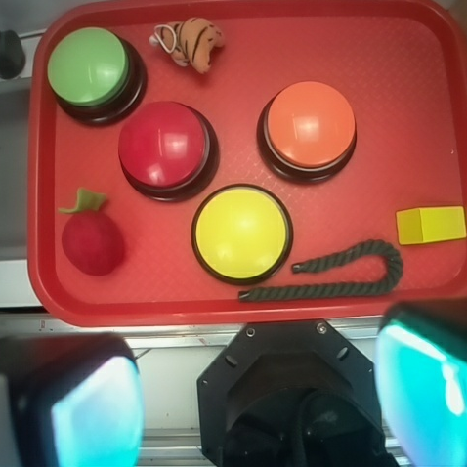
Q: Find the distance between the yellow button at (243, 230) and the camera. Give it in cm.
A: around 25.5 centimetres
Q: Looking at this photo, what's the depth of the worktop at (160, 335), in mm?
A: around 290 millimetres
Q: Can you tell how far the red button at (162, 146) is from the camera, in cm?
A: around 26.0 centimetres
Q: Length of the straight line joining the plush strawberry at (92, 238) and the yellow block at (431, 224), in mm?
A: around 287 millimetres
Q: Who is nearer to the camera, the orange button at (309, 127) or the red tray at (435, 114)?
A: the orange button
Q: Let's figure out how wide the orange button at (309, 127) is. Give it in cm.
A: around 7.6 centimetres
